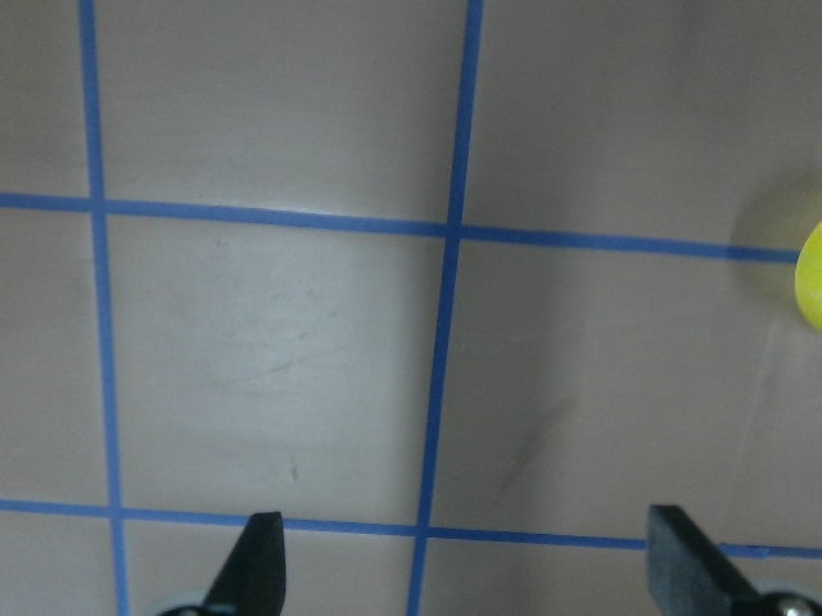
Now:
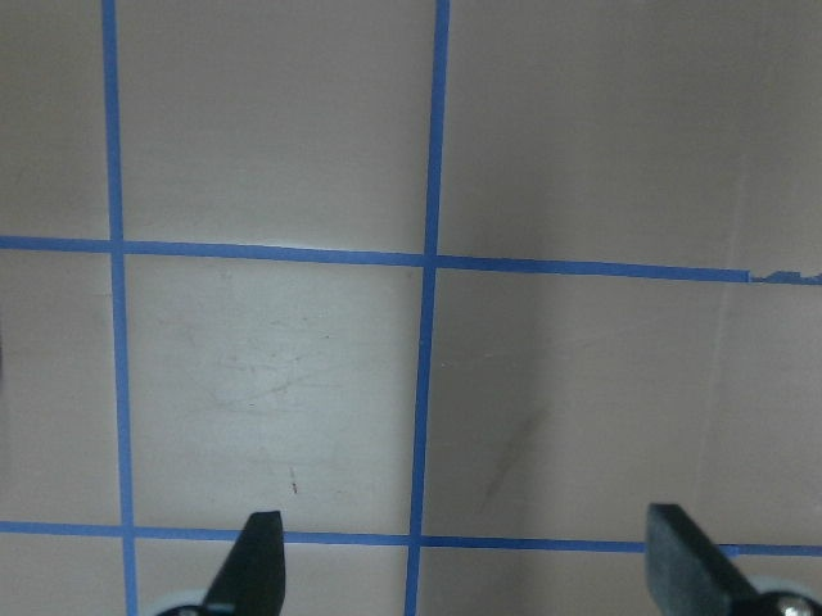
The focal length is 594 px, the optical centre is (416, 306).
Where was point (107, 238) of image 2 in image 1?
[86, 195]
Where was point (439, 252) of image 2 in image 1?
[464, 221]
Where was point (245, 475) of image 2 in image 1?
[242, 459]
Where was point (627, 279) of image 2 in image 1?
[673, 259]
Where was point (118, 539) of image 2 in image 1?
[106, 520]
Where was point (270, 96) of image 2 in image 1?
[273, 34]
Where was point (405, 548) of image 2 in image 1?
[411, 539]
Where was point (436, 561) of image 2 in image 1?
[444, 553]
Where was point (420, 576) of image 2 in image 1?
[427, 568]
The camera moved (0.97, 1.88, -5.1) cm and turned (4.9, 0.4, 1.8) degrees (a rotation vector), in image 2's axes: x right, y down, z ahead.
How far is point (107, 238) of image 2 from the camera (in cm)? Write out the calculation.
Same point in image 1: (86, 195)
Lens distortion: small
Without the rotation = (86, 195) rotated by (-4.9, -0.4, -1.8) degrees = (82, 257)
Parallax in x = 82 - 107 = -25 px
Pixels from centre = 82 - 416 = -334 px
Depth = (focal length * move right - pixels from centre * move ahead) / parallax = (594 * 0.97 - (-334) * (-5.1)) / (-25) = (576.18 - 1703.4) / (-25) = -1127.22 / (-25) = 45.1 cm
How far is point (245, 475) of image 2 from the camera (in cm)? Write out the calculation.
Same point in image 1: (242, 459)
Lens distortion: small
Without the rotation = (242, 459) rotated by (-4.9, -0.4, -1.8) degrees = (239, 521)
Parallax in y = 521 - 475 = 46 px
Pixels from centre = 521 - 306 = 215 px
Depth = (focal length * move down - pixels from centre * move ahead) / parallax = (594 * 1.88 - 215 * (-5.1)) / 46 = (1116.72 - (-1096.5)) / 46 = 2213.22 / 46 = 48.1 cm
